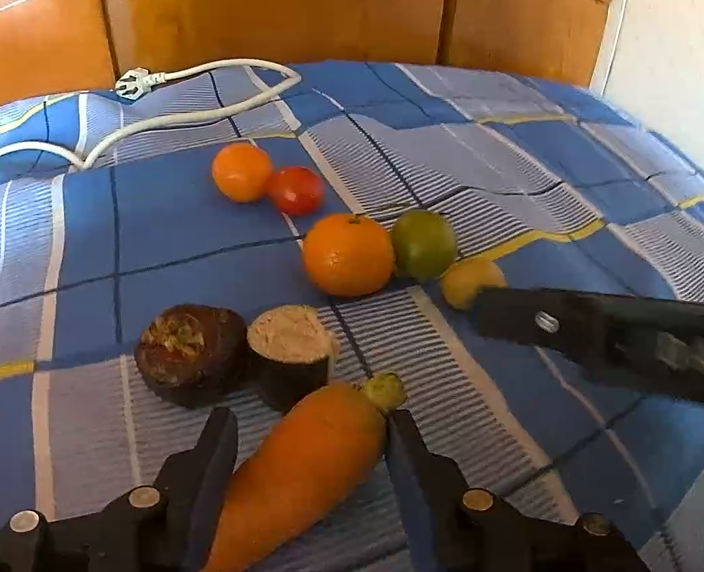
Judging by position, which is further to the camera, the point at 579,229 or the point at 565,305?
the point at 579,229

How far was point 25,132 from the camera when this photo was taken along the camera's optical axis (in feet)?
0.912

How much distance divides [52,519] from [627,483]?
212 mm

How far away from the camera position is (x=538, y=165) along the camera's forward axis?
0.301 meters

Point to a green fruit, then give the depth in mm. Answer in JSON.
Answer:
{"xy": [425, 243], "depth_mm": 186}

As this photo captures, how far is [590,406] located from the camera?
15.0cm

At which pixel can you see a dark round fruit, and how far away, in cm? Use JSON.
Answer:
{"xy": [189, 353], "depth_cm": 13.1}

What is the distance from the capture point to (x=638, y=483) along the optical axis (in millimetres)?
122

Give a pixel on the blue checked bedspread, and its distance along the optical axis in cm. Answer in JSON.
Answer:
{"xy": [549, 165], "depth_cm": 30.6}

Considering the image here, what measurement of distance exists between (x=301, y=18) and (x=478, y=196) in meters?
0.294

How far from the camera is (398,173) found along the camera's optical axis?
25.3 cm

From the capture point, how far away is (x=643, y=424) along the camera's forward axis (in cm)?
14.2

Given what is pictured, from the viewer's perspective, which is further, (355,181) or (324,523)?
(355,181)

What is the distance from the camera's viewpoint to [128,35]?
30.5 cm

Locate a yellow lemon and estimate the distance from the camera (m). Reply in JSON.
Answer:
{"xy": [468, 279], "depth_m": 0.180}

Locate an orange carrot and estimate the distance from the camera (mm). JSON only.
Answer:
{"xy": [293, 481], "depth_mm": 99}

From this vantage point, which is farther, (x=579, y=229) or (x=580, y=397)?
(x=579, y=229)

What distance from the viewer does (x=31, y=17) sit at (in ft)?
0.768

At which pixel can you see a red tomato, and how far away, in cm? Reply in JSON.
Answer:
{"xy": [295, 190], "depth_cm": 21.6}

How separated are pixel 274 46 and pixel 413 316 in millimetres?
353

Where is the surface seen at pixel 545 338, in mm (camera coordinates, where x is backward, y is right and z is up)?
(-120, 61, -16)

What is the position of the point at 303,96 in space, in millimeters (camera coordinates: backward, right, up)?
(-312, -36, 155)

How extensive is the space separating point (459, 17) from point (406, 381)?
1.629 feet
